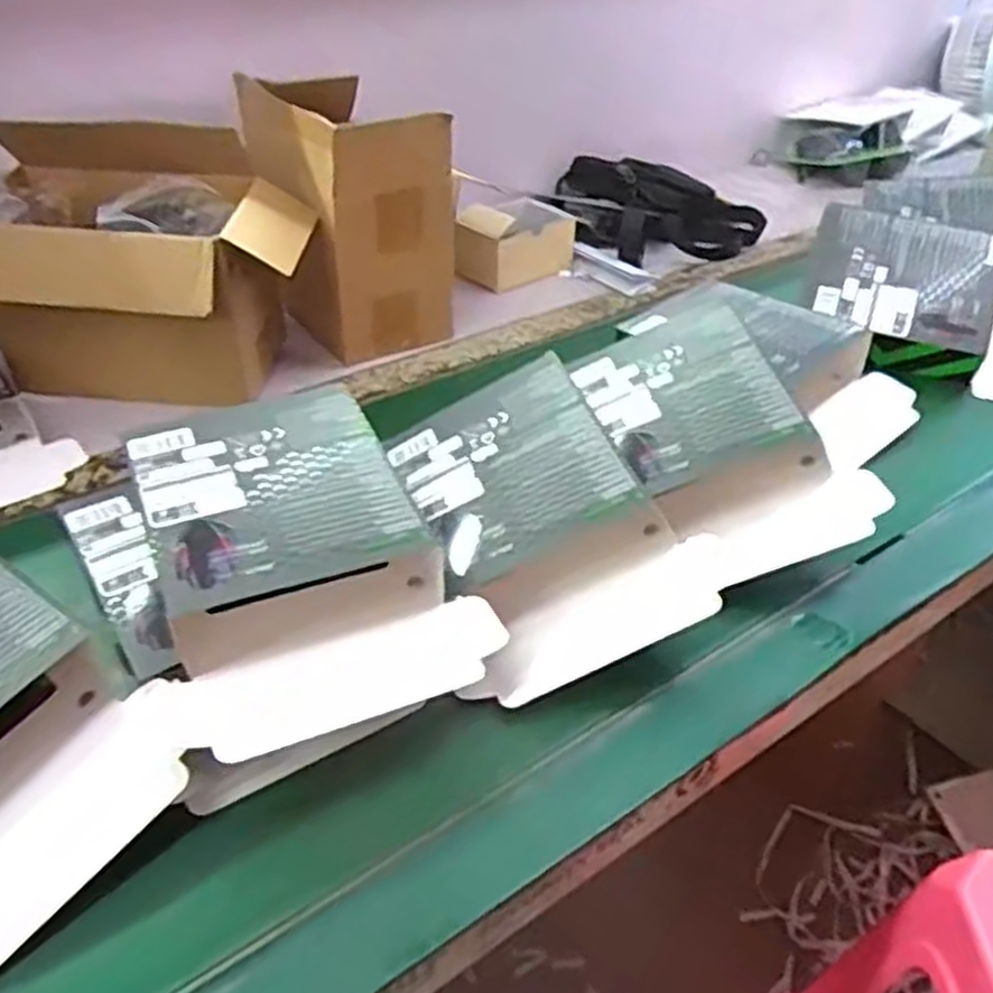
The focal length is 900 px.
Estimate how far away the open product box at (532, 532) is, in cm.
64.0
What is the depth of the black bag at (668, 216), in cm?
115.2
